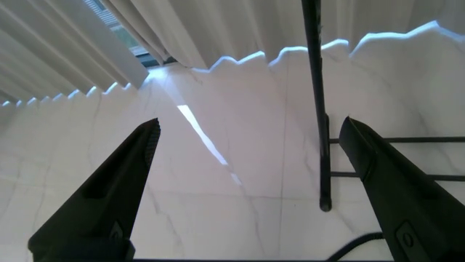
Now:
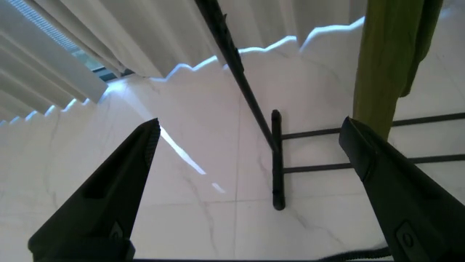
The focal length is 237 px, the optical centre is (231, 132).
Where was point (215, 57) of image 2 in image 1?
[261, 53]
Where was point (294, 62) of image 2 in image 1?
[344, 66]
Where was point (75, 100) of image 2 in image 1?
[116, 83]
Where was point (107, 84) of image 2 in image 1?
[148, 70]
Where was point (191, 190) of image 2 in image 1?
[235, 183]
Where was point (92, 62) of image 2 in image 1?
[137, 47]
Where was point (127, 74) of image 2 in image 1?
[169, 62]
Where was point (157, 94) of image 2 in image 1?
[199, 85]
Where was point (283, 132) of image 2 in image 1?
[331, 136]
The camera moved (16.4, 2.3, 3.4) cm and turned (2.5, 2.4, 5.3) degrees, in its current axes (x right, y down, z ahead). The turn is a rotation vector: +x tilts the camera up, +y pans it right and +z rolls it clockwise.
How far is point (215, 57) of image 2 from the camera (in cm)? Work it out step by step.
Match in image 1: (261, 53)
Lens distortion: small
Without the rotation = (261, 53) rotated by (-2.5, -2.4, -5.3) degrees = (244, 63)
Disparity in x = 244 − 215 = 29 px
Pixels from centre = 244 − 231 = 13 px
Depth = (focal length × move right − pixels from centre × move ahead) ÷ disparity = (237 × 16.4 − 13 × 3.4) ÷ 29 = (3886.8 − 44.2) ÷ 29 = 3842.6 ÷ 29 = 132.5 cm
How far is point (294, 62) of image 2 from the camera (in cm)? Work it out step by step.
Match in image 1: (344, 66)
Lens distortion: small
Without the rotation = (344, 66) rotated by (-2.5, -2.4, -5.3) degrees = (325, 69)
Disparity in x = 325 − 294 = 31 px
Pixels from centre = 325 − 231 = 94 px
Depth = (focal length × move right − pixels from centre × move ahead) ÷ disparity = (237 × 16.4 − 94 × 3.4) ÷ 31 = (3886.8 − 319.6) ÷ 31 = 3567.2 ÷ 31 = 115.1 cm
